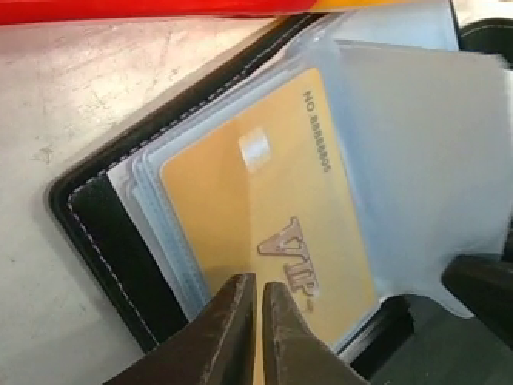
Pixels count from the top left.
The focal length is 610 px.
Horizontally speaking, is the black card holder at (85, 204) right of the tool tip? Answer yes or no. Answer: No
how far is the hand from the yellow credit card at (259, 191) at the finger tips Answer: Distance is 3 centimeters.
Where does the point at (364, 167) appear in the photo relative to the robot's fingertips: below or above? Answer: In the photo, the point at (364, 167) is above the robot's fingertips.
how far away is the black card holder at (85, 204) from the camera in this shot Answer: I'd say 13 centimeters.
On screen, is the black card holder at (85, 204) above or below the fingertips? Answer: In the image, the black card holder at (85, 204) is above the fingertips.
